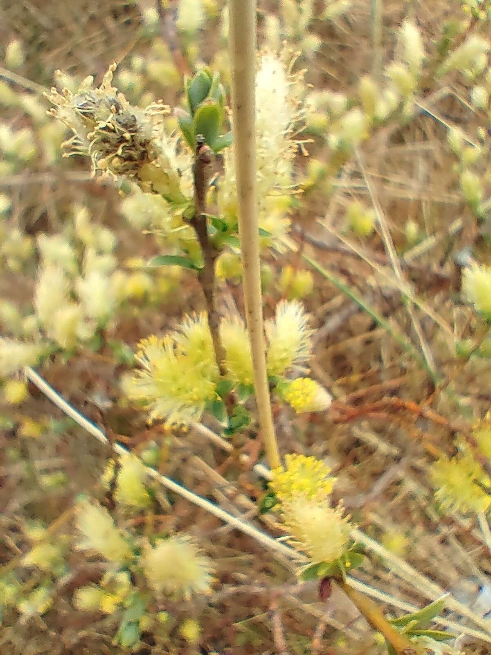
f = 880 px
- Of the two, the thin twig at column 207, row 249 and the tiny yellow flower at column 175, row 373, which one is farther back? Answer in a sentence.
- Ranking the thin twig at column 207, row 249 and the tiny yellow flower at column 175, row 373 by depth, the farther comes out as the tiny yellow flower.
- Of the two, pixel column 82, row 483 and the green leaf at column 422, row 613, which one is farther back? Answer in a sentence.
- Ranking pixel column 82, row 483 and the green leaf at column 422, row 613 by depth, the farther comes out as pixel column 82, row 483.
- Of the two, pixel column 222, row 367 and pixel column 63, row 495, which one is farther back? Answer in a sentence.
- Ranking pixel column 222, row 367 and pixel column 63, row 495 by depth, the farther comes out as pixel column 63, row 495.
